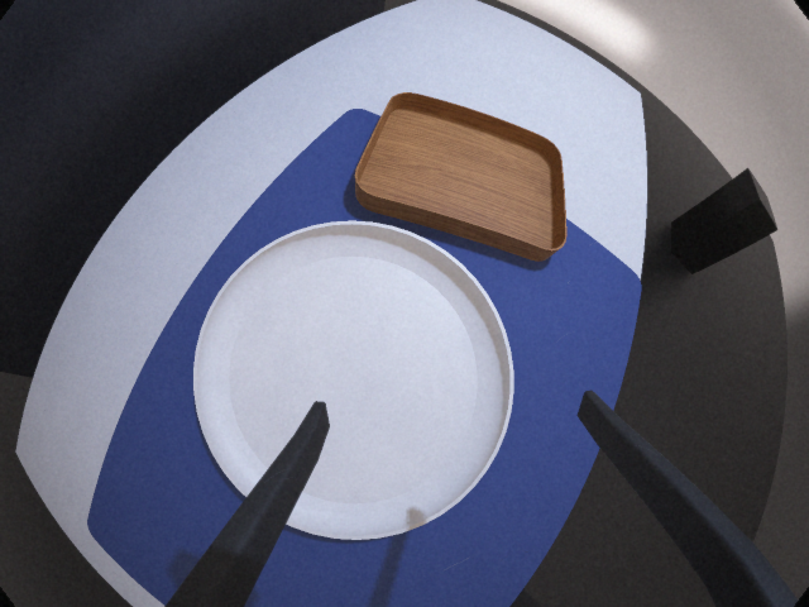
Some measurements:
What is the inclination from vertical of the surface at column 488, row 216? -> approximately 90°
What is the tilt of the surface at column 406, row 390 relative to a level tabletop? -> approximately 0°
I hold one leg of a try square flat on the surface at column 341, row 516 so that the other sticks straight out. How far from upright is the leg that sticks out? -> approximately 28°
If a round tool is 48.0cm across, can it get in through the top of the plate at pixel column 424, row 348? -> no
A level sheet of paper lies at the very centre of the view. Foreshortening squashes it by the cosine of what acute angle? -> approximately 18°
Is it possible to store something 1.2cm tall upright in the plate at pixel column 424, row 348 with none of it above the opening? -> yes
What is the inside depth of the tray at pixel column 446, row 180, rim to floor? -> approximately 2.2cm
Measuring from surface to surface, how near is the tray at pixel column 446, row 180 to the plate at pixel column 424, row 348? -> approximately 2.2cm
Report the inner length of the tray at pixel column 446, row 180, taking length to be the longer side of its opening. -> approximately 19.4cm
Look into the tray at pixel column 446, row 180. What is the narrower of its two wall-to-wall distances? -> approximately 15.2cm
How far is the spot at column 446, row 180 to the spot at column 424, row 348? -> approximately 16.1cm
